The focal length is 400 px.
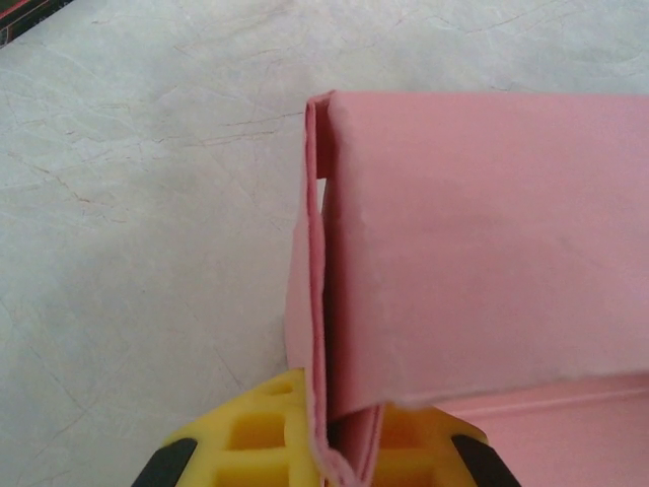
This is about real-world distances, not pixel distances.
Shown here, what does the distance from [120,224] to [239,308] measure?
0.052m

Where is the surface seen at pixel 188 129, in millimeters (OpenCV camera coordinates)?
(-53, -46, 160)

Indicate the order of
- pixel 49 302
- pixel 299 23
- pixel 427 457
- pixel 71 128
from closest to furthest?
pixel 427 457
pixel 49 302
pixel 71 128
pixel 299 23

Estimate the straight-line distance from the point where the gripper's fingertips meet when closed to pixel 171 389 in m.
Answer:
0.058

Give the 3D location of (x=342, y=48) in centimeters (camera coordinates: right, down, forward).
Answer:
(1.1, -9.4, 19.0)

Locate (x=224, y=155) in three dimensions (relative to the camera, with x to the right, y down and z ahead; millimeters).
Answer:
(-37, -35, 158)

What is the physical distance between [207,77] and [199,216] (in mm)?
66

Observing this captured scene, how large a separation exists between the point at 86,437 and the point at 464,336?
11.5cm

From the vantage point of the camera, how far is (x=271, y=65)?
17.9 cm

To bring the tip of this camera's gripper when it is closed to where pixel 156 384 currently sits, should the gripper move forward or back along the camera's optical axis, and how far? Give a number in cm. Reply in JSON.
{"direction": "forward", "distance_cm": 3.2}

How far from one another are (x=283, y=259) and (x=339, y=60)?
0.103m

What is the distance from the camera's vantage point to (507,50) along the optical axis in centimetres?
21.0

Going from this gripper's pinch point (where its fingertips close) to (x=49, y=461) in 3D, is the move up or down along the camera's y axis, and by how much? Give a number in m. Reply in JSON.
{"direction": "down", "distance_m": 0.027}

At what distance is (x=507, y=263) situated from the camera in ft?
0.229

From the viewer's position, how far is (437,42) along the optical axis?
20.3 cm

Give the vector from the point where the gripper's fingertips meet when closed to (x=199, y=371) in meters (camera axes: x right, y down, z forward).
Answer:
(-0.039, 0.006, 0.035)

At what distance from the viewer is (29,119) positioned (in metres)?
0.150

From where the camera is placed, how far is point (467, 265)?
68mm

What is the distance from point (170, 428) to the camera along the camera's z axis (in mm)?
121

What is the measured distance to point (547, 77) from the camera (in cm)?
20.7

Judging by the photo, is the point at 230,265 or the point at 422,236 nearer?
the point at 422,236

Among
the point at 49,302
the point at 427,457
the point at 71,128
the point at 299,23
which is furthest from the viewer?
the point at 299,23

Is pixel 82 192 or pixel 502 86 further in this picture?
pixel 502 86

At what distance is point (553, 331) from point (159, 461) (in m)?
0.064

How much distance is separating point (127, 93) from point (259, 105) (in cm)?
5.3

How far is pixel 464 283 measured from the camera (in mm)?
66
